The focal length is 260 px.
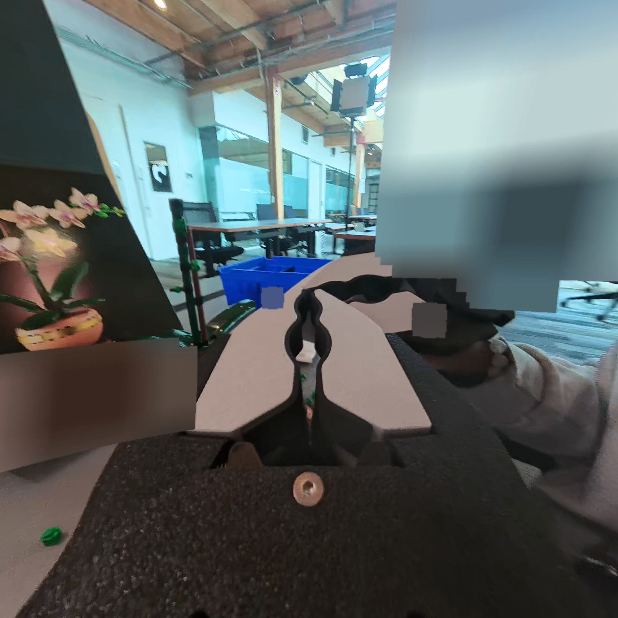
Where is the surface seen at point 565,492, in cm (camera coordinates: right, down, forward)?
(24.1, 17.3, 24.4)

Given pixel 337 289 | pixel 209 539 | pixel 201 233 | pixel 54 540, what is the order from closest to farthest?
pixel 209 539
pixel 337 289
pixel 54 540
pixel 201 233

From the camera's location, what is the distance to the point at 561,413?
225 millimetres

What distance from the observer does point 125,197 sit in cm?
418.8

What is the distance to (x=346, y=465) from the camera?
9.10 inches

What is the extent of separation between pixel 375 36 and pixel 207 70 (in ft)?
9.136

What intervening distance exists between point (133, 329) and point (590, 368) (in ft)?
1.549

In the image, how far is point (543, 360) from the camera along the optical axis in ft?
0.741

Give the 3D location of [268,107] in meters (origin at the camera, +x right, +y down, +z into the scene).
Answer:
(-0.643, -3.230, 4.160)

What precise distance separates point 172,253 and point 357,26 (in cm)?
446.1

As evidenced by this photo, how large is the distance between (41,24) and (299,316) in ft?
1.811

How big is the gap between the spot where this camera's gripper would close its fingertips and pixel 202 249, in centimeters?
283.1

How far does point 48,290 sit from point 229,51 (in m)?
5.636

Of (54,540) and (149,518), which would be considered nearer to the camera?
(149,518)

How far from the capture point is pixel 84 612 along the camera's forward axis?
0.122ft

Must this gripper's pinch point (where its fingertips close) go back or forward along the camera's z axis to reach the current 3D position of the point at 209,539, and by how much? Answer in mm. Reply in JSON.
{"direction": "back", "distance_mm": 101}

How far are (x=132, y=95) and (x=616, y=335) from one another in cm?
654.4

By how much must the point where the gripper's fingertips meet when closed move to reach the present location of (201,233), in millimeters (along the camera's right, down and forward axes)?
(-1069, -742, 2436)

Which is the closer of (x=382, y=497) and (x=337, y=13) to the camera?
(x=382, y=497)

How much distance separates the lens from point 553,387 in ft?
0.727

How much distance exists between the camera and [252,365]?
82 millimetres

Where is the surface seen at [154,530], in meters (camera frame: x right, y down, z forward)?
(-0.027, 0.038, 0.045)

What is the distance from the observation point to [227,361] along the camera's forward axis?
84mm

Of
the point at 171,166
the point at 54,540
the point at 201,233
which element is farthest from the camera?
the point at 171,166

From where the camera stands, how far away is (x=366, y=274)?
162mm

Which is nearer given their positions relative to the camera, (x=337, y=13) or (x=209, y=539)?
(x=209, y=539)

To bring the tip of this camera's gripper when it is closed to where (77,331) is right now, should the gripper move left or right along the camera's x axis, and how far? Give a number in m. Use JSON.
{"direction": "left", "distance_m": 0.235}
